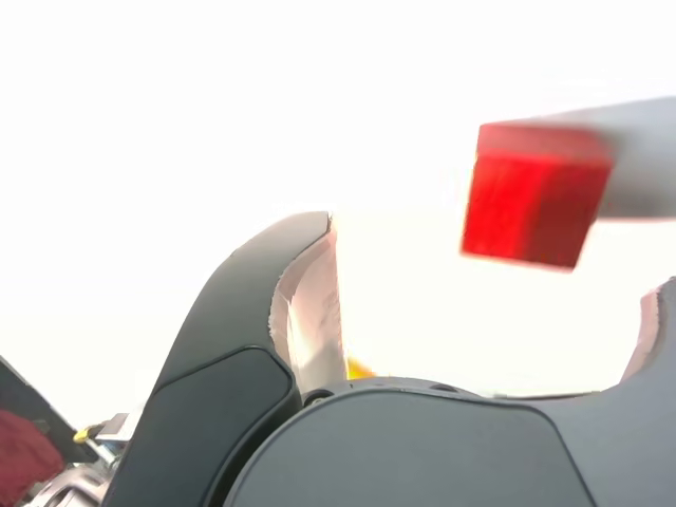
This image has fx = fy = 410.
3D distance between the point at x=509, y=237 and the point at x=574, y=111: 5.5 centimeters
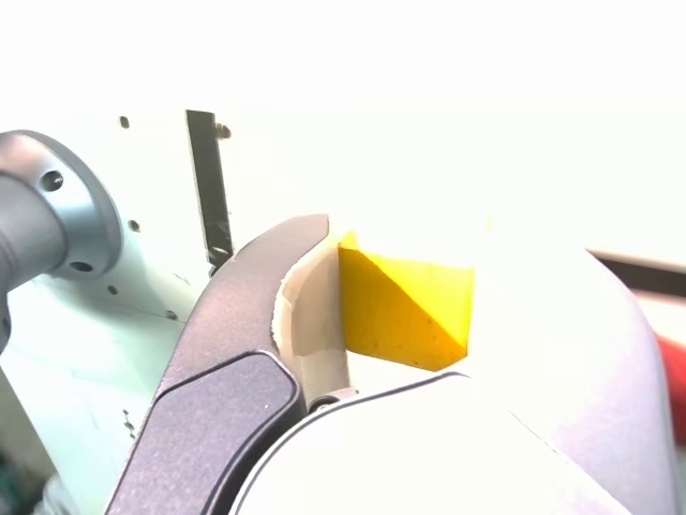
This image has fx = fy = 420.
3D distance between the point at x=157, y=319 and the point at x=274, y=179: 16.1 centimeters
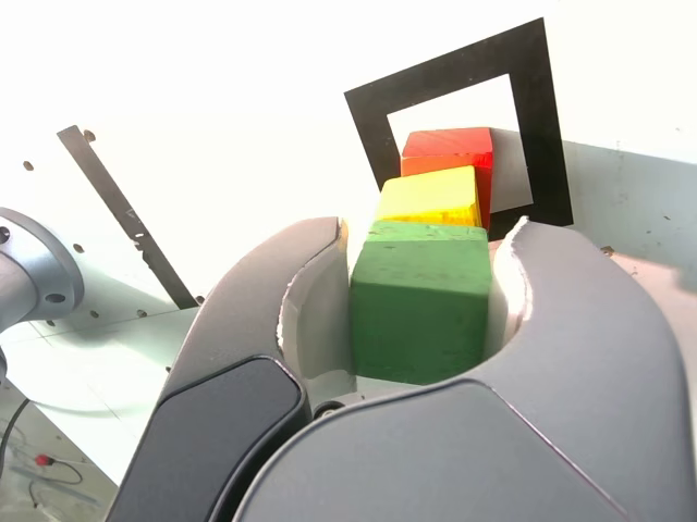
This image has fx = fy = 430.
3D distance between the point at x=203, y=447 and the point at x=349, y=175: 20.2 centimeters
